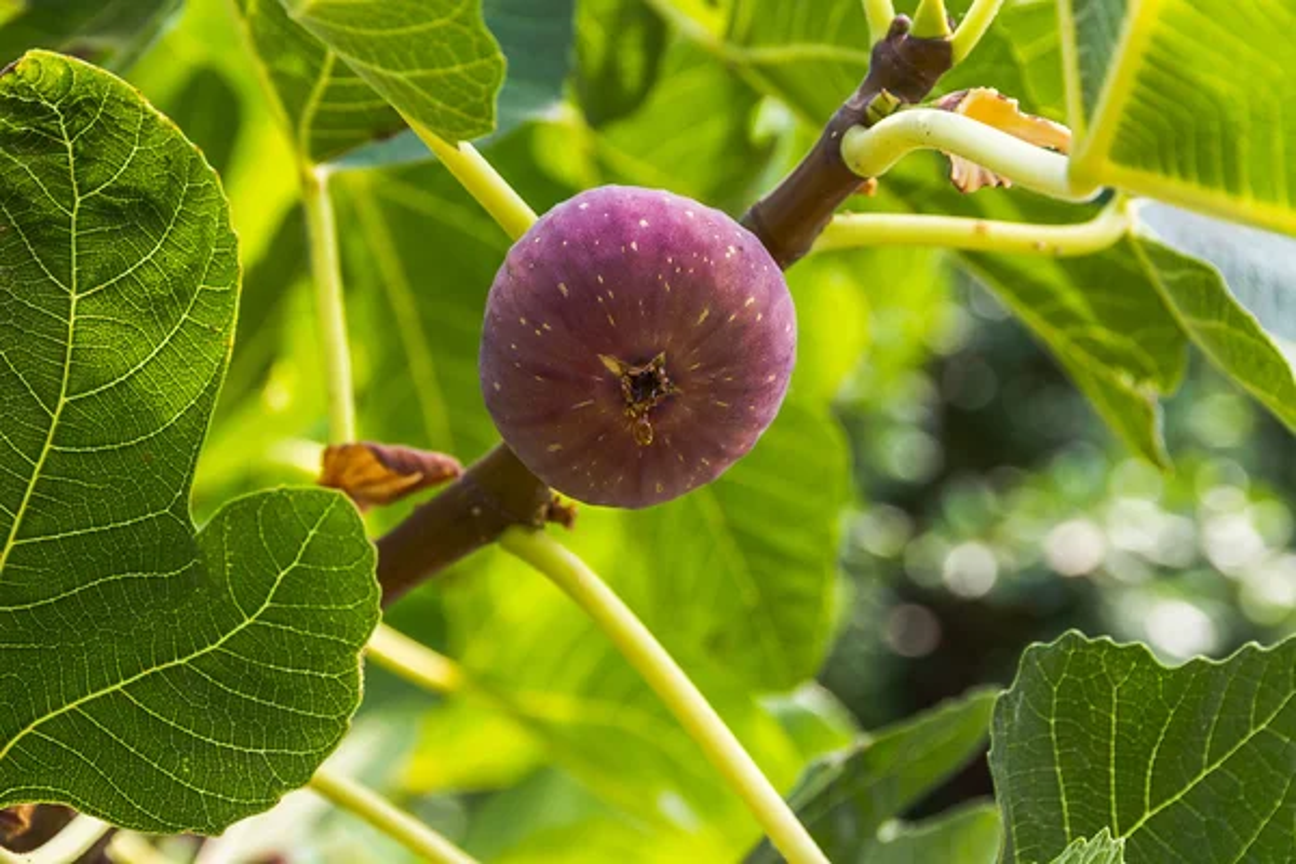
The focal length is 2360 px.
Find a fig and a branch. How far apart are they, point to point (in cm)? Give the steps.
Fig: pixel (636, 346), depth ≈ 32.5 cm
Branch: pixel (767, 219), depth ≈ 35.3 cm
Offset in the image plane ≈ 2.8 cm
Depth offset = 35.3 − 32.5 = 2.8 cm
Distance = √(offset in the image plane² + depth offset²) = √(2.8² + 2.8²) = 4.0 cm
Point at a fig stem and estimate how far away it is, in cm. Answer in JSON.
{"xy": [977, 234], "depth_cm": 38.0}
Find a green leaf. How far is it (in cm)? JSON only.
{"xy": [1076, 307], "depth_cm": 47.1}
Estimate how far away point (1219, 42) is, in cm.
31.4
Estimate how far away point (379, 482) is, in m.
0.386
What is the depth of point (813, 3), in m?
0.460
